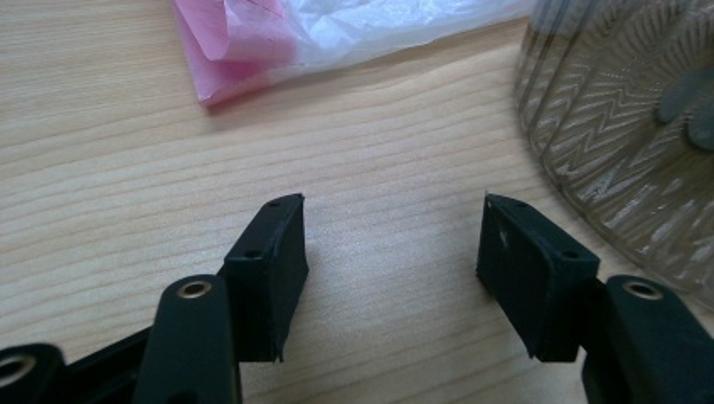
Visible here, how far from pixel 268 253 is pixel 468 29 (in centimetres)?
15.0

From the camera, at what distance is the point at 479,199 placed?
12.1 centimetres

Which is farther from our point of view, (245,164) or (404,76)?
(404,76)

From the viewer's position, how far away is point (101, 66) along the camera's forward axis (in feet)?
0.51

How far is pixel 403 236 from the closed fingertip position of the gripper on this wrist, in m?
0.006

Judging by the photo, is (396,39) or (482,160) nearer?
(482,160)

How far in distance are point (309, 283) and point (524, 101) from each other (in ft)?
0.34

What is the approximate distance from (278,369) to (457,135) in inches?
3.85

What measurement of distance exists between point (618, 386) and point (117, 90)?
7.21 inches

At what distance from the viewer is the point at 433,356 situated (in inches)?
3.79

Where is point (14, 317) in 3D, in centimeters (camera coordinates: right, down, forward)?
(-9.6, 3.2, 10.2)

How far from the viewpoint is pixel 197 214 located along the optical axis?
0.389 feet

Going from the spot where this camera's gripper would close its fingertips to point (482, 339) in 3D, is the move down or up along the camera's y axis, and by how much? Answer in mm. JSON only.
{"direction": "down", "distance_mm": 29}

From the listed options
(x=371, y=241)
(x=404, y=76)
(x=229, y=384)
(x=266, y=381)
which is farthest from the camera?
(x=404, y=76)

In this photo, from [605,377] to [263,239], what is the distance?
66mm

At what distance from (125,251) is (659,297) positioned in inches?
5.23

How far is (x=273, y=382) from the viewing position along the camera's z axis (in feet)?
0.30

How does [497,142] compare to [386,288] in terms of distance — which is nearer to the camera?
[386,288]

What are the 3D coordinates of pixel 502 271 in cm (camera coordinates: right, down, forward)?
(3.3, 1.6, 8.2)

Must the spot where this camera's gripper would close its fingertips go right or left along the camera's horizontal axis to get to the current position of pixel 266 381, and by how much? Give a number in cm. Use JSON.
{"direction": "left", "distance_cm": 3.3}

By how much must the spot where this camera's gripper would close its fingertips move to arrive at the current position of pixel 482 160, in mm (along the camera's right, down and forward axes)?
(34, -22, 16)

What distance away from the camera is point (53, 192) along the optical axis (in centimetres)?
12.3

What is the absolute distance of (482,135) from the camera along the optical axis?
0.14m

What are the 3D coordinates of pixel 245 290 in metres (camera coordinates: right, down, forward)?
(-0.021, 0.016, 0.068)

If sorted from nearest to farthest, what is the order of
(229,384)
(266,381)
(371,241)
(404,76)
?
(229,384) → (266,381) → (371,241) → (404,76)

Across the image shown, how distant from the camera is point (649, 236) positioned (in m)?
0.11

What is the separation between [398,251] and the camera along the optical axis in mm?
112
